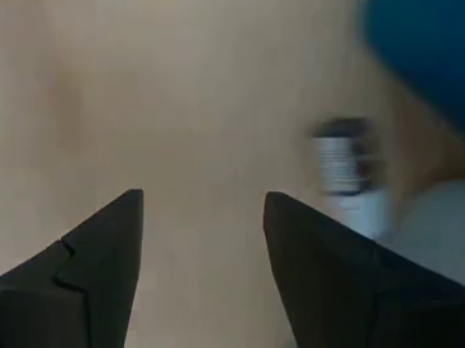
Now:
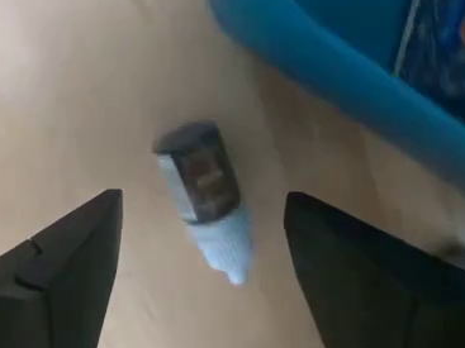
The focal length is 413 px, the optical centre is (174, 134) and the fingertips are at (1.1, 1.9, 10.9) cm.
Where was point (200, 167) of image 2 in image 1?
[361, 149]
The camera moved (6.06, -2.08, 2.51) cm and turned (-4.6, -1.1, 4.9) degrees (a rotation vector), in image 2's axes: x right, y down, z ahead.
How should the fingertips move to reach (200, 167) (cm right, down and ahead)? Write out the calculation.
Same point in image 1: (361, 149)
Lens distortion: small
With the camera's turn undone = (361, 149) rotated by (4.6, 1.1, -4.9) degrees = (370, 99)
Disparity in x = 370 - 200 = 170 px
Pixels from centre = 370 - 174 = 196 px
Depth = (focal length * move right - pixels from centre * move ahead) / disparity = (413 * 6.06 - 196 * 2.51) / 170 = (2502.78 - 491.96) / 170 = 2010.82 / 170 = 11.8 cm
Right of the camera = (x - centre x) * depth / focal length = (200 - 174) * 11.8 / 413 = 0.7 cm
Down from the camera = (y - centre y) * depth / focal length = (167 - 134) * 11.8 / 413 = 0.9 cm
Offset = (right, down, depth) - fingertips = (0.7, 0.9, 11.8) - (1.1, 1.9, 10.9) = (-0.4, -1.0, 0.9) cm
Between the fingers? maybe
